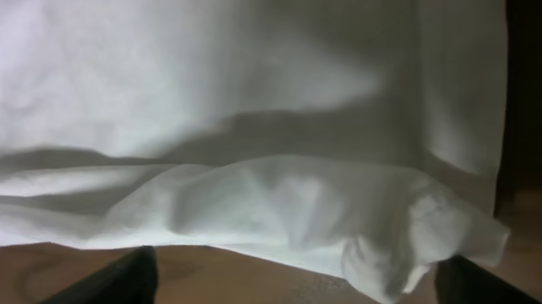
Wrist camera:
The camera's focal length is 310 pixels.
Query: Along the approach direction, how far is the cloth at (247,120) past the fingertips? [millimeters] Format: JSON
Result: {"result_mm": 33}
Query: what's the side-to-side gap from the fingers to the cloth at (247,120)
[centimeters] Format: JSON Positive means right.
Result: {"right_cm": -1.7}
